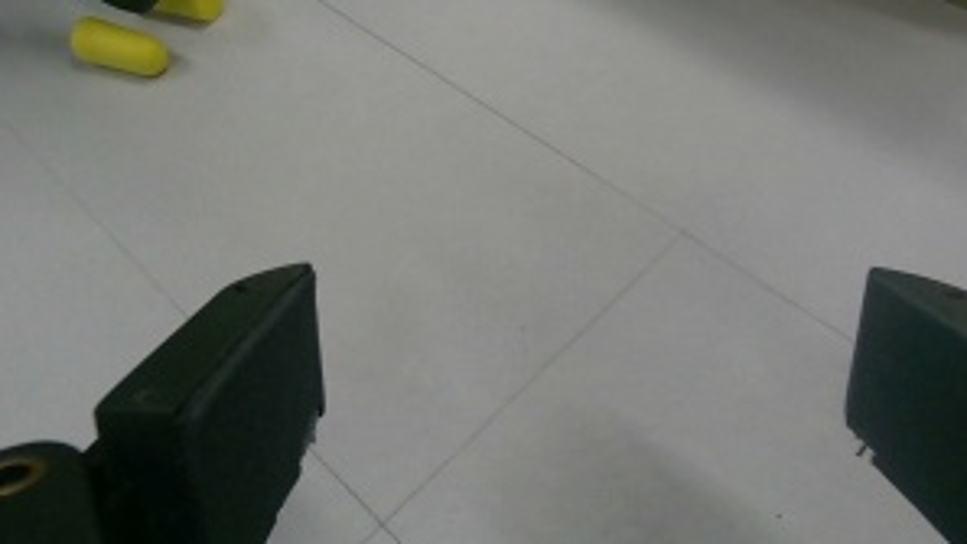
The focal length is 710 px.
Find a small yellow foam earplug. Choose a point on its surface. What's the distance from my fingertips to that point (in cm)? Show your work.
Where the fingertips would meet: pixel (575, 314), depth ~ 11.2 cm
Small yellow foam earplug: pixel (112, 47), depth ~ 19.3 cm
Forward = object depth - fingertip depth = 19.3 - 11.2 = 8.1 cm
Right of the fingertips ~ -12.0 cm
Down from the fingertips ~ -6.8 cm
Straight-line distance = sqrt(forward**2 + right**2 + down**2) = sqrt(8.1**2 + (-12.0)**2 + (-6.8)**2) = 16.0 cm
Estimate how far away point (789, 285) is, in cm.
16.0
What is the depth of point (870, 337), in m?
0.094
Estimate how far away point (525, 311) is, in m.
0.155
